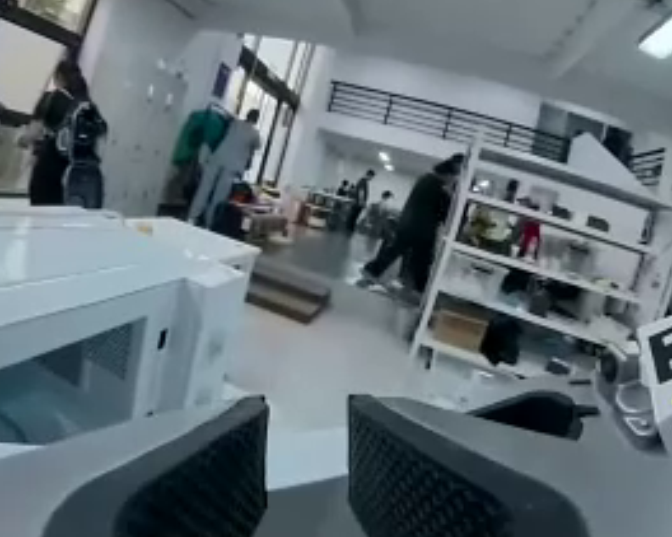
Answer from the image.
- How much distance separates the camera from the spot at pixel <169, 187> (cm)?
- Depth: 423.7 centimetres.
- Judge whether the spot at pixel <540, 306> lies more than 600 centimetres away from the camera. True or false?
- false
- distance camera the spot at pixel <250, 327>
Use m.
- 2.980 metres or so.
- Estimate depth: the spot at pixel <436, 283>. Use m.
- The camera is 3.290 metres from the spot at pixel <436, 283>.
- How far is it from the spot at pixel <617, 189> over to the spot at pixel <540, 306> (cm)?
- roughly 119.6 centimetres
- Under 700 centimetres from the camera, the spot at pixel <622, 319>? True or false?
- true
